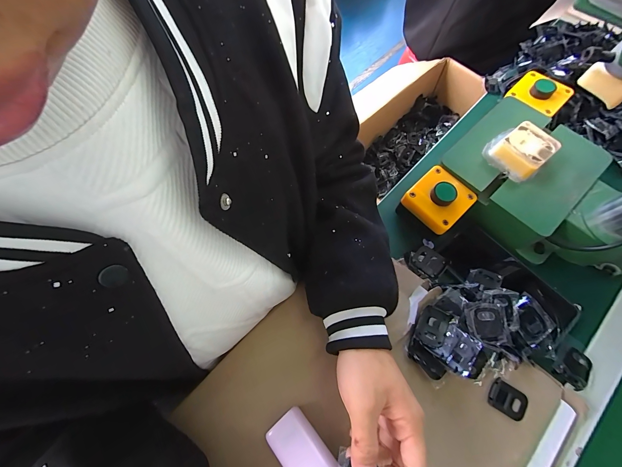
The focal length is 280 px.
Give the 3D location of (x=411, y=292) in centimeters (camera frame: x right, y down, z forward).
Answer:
(12.6, 7.4, 34.9)

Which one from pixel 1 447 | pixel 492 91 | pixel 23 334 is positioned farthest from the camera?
pixel 492 91

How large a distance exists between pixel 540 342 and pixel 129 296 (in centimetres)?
41.1

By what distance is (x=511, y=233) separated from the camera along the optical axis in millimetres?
349

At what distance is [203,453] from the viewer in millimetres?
282

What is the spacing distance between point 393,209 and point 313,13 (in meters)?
0.26

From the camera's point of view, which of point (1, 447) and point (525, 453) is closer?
point (1, 447)

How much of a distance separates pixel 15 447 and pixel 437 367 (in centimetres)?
39.5

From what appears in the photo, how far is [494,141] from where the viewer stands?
0.37 meters

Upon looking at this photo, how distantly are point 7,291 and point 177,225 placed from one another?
0.08 m

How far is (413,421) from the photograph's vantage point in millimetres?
228

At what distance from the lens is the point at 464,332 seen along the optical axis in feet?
1.01

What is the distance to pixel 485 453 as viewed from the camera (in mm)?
290

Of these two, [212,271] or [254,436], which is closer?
[212,271]

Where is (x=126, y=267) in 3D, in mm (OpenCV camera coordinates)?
(-109, 20, 163)

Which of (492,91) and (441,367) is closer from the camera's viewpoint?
(441,367)

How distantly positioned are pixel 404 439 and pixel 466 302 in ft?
0.55

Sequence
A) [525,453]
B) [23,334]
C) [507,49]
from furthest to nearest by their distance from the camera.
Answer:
[507,49] → [525,453] → [23,334]

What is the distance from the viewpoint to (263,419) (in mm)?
305

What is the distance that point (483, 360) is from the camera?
0.30 m

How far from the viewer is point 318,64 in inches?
8.79

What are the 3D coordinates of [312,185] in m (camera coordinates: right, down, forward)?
(0.002, -0.046, 0.264)

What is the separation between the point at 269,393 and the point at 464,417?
0.705ft
